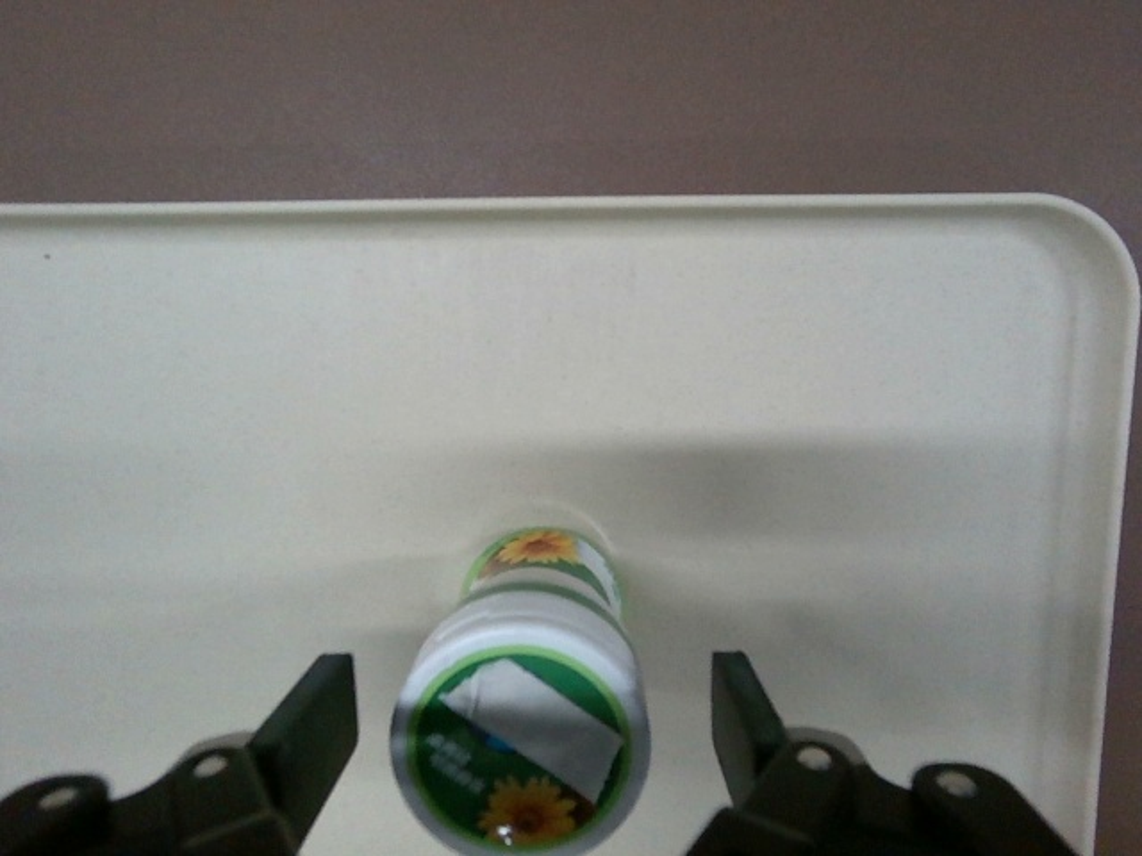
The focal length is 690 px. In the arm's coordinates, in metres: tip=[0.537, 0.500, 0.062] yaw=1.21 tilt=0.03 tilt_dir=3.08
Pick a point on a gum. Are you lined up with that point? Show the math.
Gum: at (523, 716)
Going straight down, the gripper lands at: (536, 664)
Gap right in the picture: about -0.001 m
Gap up in the picture: about -0.003 m
Picture right, in the arm's axes = (cos(yaw), sin(yaw)) = (cos(1.21), sin(1.21)) = (0.353, 0.936)
Picture up, in the arm's axes = (-sin(yaw), cos(yaw)) = (-0.936, 0.353)
Move = gap right * picture right + gap up * picture up = -0.001 * (0.353, 0.936) + (-0.003) * (-0.936, 0.353) = (0.002, -0.002) m
Target = tip + move = (0.537, 0.500) + (0.002, -0.002) = (0.539, 0.498) m
Distance to move = sqrt(0.002^2 + (-0.002)^2) = 0.003 m
Lined up (within 0.02 m)? 0.003 < 0.02, so yes
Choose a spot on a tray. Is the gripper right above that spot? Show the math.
Tray: at (215, 357)
Going straight down, the gripper lands at: (536, 664)
Gap right in the picture: about -0.105 m
Gap up in the picture: about 0.072 m
Picture right, in the arm's axes = (cos(yaw), sin(yaw)) = (cos(1.21), sin(1.21)) = (0.353, 0.936)
Picture up, in the arm's axes = (-sin(yaw), cos(yaw)) = (-0.936, 0.353)
Move = gap right * picture right + gap up * picture up = -0.105 * (0.353, 0.936) + 0.072 * (-0.936, 0.353) = (-0.104, -0.073) m
Target = tip + move = (0.537, 0.500) + (-0.104, -0.073) = (0.433, 0.427) m
Distance to move = sqrt((-0.104)^2 + (-0.073)^2) = 0.127 m
Lined up (within 0.02 m)? 0.127 >= 0.02, so no
